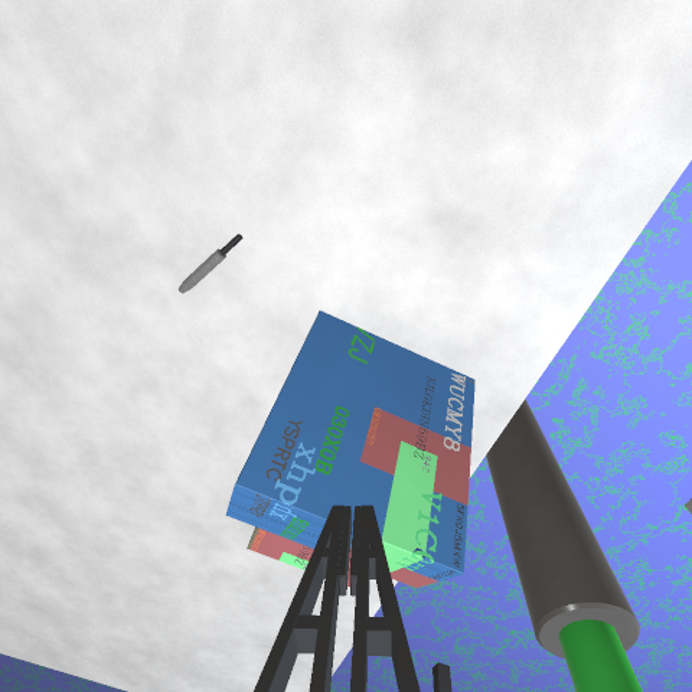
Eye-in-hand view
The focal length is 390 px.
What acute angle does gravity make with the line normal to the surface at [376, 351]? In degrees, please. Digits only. 68
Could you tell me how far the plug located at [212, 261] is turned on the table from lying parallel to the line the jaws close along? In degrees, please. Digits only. 37
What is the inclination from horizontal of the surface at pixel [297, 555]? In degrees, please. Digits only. 0
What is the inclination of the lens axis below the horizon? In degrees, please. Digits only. 63
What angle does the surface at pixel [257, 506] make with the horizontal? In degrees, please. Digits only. 22
